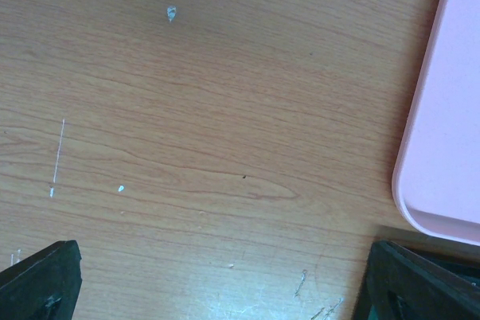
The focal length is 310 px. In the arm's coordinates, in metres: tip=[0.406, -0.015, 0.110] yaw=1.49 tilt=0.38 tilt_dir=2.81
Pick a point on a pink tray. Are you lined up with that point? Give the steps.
Pink tray: at (436, 176)
Going straight down, the gripper lands at: (208, 194)
Gap right in the picture ≈ 0.148 m
Gap up in the picture ≈ 0.009 m
Picture right, in the arm's axes = (cos(yaw), sin(yaw)) = (cos(1.49), sin(1.49)) = (0.081, 0.997)
Picture up, in the arm's axes = (-sin(yaw), cos(yaw)) = (-0.997, 0.081)
Move = gap right × picture right + gap up × picture up = 0.148 × (0.081, 0.997) + 0.009 × (-0.997, 0.081) = (0.003, 0.148) m
New position = tip + move = (0.406, -0.015) + (0.003, 0.148) = (0.409, 0.133) m
Length of the move = √(0.003² + 0.148²) = 0.148 m
Lined up (within 0.02 m)? 0.148 ≥ 0.02, so no
